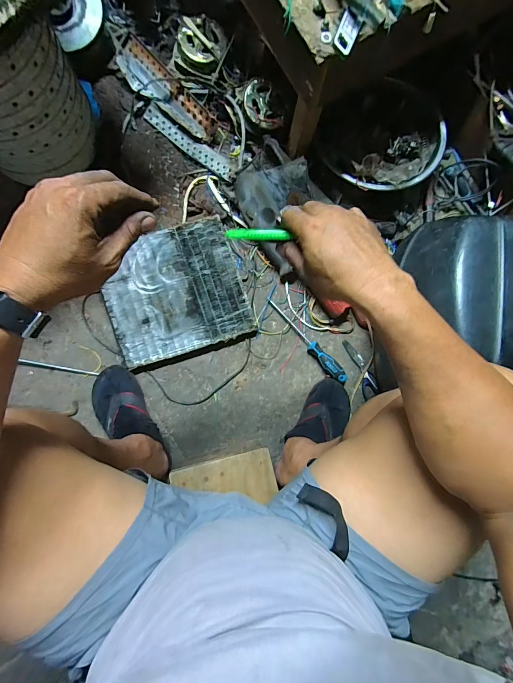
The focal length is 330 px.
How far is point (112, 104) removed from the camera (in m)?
0.751

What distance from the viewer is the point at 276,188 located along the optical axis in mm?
754

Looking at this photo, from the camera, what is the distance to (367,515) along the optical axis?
0.393 meters

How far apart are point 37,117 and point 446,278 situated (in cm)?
73.8

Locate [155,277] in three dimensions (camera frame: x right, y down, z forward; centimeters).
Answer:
(-22.6, -14.3, 73.6)

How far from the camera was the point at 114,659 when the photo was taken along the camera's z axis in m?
0.302

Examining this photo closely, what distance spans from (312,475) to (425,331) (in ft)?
0.944

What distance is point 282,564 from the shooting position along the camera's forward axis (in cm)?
32.5

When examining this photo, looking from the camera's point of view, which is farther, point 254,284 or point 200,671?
point 254,284

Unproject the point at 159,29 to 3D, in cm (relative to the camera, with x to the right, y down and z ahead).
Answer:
(-23.0, -73.9, 77.9)

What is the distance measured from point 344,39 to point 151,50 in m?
0.570

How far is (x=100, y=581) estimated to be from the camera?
0.352m

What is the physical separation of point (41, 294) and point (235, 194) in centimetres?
60.2

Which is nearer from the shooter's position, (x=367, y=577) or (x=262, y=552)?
(x=262, y=552)

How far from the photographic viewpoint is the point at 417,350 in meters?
0.284

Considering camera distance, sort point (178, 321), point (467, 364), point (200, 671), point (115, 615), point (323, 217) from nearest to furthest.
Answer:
point (200, 671) < point (467, 364) < point (323, 217) < point (115, 615) < point (178, 321)

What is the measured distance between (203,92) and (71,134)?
0.313m

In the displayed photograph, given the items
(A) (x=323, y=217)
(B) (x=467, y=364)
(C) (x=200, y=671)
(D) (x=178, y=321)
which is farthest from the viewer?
(D) (x=178, y=321)

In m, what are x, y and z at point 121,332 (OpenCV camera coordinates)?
(-0.297, -0.020, 0.724)

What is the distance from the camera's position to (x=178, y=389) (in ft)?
2.467

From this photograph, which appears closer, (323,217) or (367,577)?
(323,217)

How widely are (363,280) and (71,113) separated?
26.48 inches

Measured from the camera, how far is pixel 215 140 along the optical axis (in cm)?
78.0
